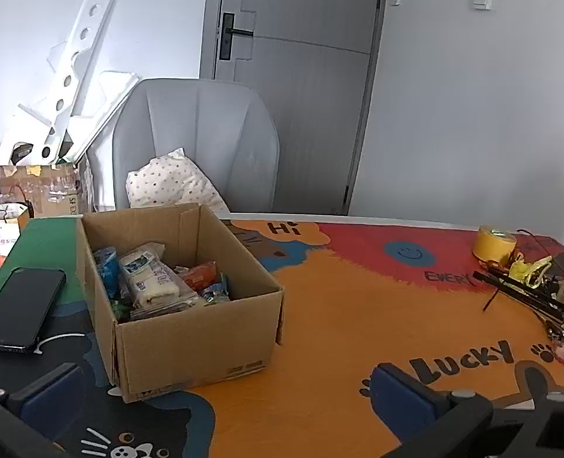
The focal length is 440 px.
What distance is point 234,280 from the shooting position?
0.471m

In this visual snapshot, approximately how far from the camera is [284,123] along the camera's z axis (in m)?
2.166

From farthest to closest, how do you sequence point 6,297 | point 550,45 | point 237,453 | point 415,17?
1. point 415,17
2. point 550,45
3. point 6,297
4. point 237,453

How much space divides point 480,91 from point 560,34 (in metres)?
0.412

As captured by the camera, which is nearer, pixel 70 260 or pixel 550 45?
pixel 70 260

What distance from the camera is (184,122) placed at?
47.79 inches

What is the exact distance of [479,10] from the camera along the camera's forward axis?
128.7 centimetres

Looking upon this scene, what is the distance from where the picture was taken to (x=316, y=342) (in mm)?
479

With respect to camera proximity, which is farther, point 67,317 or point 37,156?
point 37,156

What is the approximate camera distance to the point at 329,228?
0.766 metres

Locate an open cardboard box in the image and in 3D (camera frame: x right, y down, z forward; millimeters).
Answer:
(199, 346), at (-68, 98, 353)

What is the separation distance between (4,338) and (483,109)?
4.752 ft

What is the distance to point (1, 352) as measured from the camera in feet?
1.213

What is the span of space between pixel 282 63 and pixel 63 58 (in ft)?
3.388

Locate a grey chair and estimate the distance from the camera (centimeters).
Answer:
(196, 135), 123.8 centimeters

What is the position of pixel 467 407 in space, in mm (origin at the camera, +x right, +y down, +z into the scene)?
(42, 38, 85)

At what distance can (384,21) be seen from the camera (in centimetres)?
198.5

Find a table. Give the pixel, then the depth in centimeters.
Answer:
(352, 316), 53.5 centimeters

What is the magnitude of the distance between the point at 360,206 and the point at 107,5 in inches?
62.97

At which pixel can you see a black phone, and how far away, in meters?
(20, 308), 0.424 meters

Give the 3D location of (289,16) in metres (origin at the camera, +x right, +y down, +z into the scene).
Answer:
(0.062, -1.026, 1.934)

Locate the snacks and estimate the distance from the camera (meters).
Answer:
(158, 278), 0.403 meters
